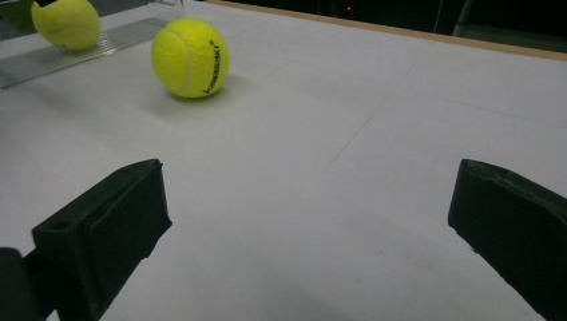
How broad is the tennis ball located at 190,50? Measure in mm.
approximately 62mm
